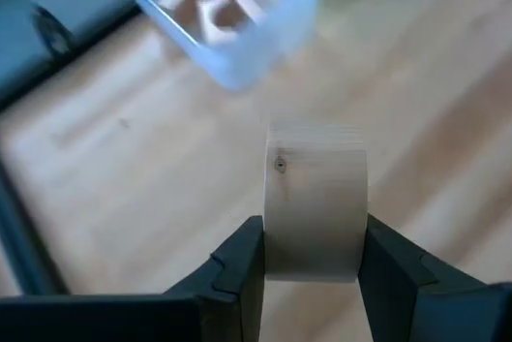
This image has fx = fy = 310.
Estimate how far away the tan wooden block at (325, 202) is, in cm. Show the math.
Physical size ≈ 3.0 cm
Endpoints: (265, 201), (367, 203)
Size in the image = √((367 - 265)² + (203 - 201)²) = 102 px
Depth = focal length × physical size / size in the image = 310 × 3.0 / 102 = 9.1 cm
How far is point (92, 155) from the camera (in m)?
0.289
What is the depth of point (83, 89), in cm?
32.1
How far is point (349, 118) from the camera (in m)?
0.265
